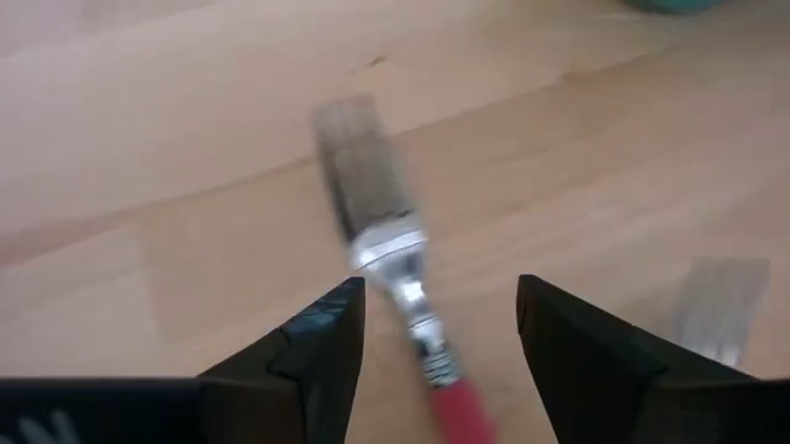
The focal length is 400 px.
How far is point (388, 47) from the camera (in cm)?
17.0
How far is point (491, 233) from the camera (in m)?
0.142
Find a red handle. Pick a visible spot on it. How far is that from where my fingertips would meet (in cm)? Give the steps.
Where the fingertips would meet: at (434, 295), depth: about 11.0 cm
Red handle: at (453, 417), depth: about 11.8 cm
Forward = object depth - fingertip depth = 11.8 - 11.0 = 0.8 cm
Right of the fingertips: about 0.6 cm
Down from the fingertips: about 3.8 cm
Distance = sqrt(forward^2 + right^2 + down^2) = sqrt(0.8^2 + 0.6^2 + 3.8^2) = 3.9 cm
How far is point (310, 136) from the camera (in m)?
0.152
